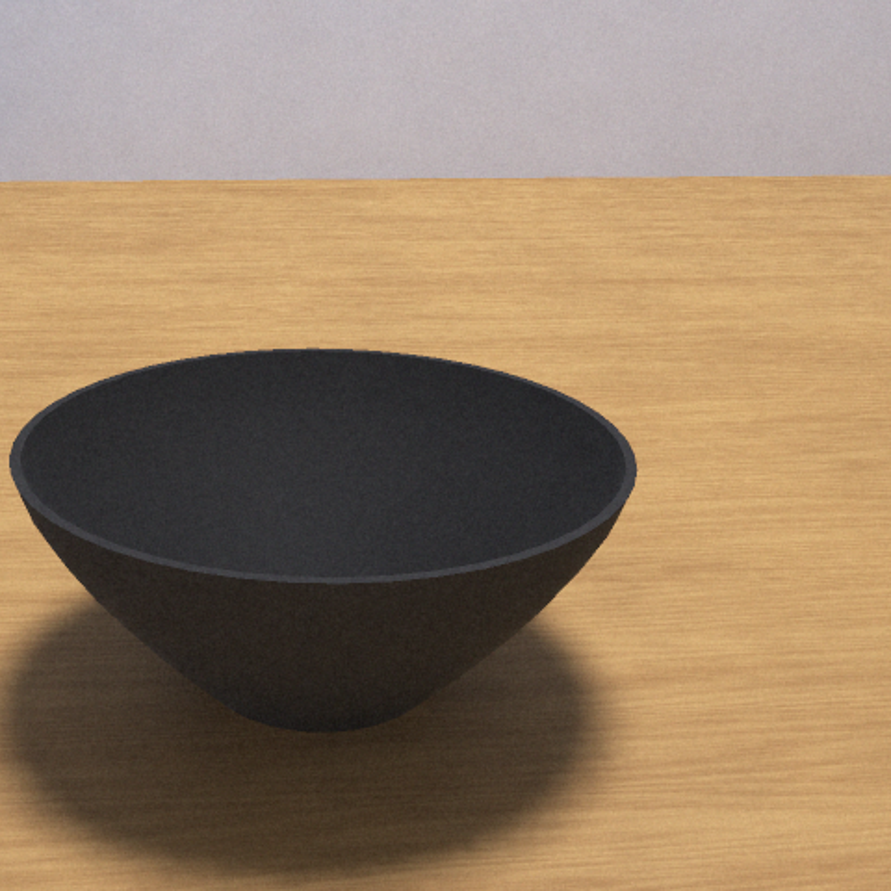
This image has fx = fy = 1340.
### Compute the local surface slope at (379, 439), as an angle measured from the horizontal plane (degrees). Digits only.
57

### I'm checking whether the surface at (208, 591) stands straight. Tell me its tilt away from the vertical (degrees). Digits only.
19

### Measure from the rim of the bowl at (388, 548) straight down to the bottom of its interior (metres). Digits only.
0.052

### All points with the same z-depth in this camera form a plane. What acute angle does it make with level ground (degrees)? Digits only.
69

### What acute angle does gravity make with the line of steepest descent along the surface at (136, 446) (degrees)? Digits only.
31

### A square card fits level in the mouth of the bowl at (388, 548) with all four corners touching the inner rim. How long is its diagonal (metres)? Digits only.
0.123

